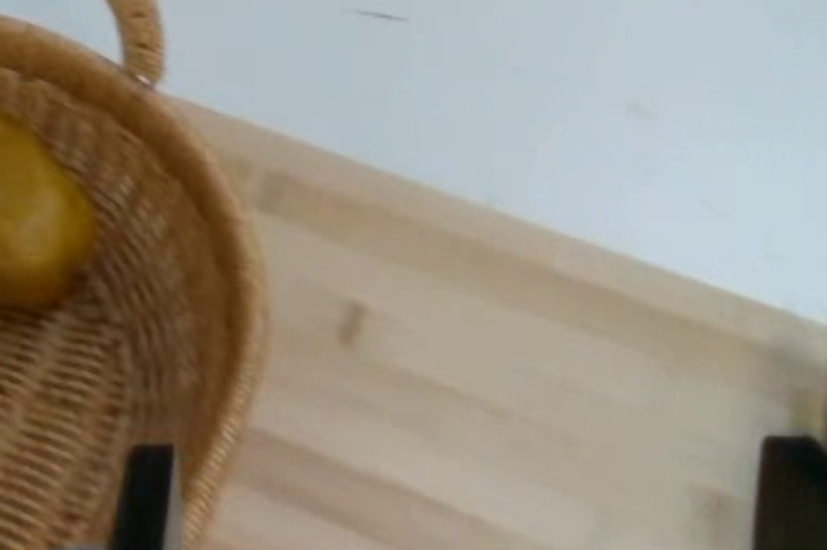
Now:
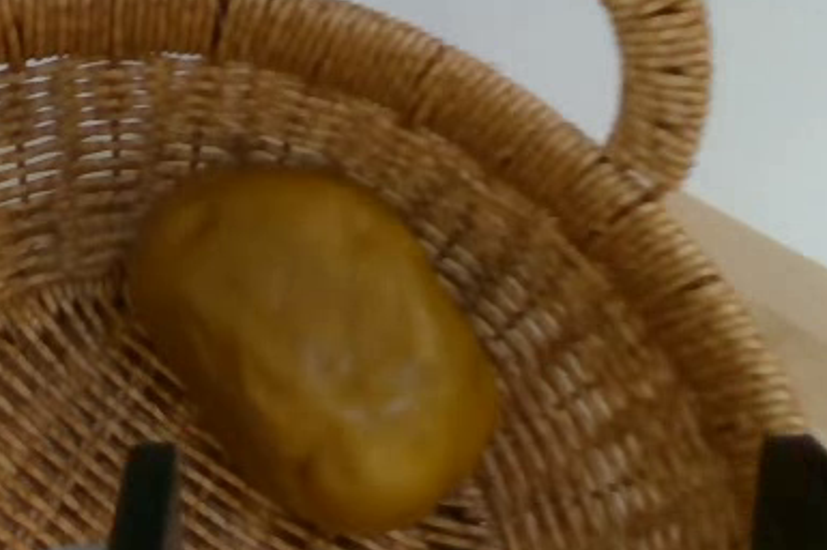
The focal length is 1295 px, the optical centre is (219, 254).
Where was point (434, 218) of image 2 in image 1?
[57, 135]
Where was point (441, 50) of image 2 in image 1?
[29, 27]
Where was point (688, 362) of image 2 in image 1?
[183, 170]
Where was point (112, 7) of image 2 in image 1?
out of view
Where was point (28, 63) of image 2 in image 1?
out of view
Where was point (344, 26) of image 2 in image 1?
out of view
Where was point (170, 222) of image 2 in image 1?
out of view
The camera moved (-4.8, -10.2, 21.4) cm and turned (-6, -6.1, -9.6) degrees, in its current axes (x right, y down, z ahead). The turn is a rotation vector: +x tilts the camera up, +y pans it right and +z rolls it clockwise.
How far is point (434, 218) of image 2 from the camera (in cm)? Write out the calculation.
Match in image 1: (57, 135)
Lens distortion: small
With the camera's turn undone = (57, 135) rotated by (6, 6.1, 9.6) degrees = (227, -16)
Shift in y = -16 - 218 = -234 px
Pixels from centre = -16 - 254 = -270 px
Depth = (focal length × move down - pixels from centre × move ahead) / shift = (1295 × (-10.2) - (-270) × 21.4) / (-234) = (-13209 - (-5778)) / (-234) = -7431 / (-234) = 31.8 cm
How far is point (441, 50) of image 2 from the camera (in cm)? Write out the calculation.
Match in image 1: (29, 27)
Lens distortion: small
With the camera's turn undone = (29, 27) rotated by (6, 6.1, 9.6) degrees = (217, -131)
Shift in x = 217 - 441 = -224 px
Pixels from centre = 217 - 219 = -2 px
Depth = (focal length × move right - pixels from centre × move ahead) / shift = (1295 × (-4.8) - (-2) × 21.4) / (-224) = (-6216 - (-42.8)) / (-224) = -6173.2 / (-224) = 27.6 cm
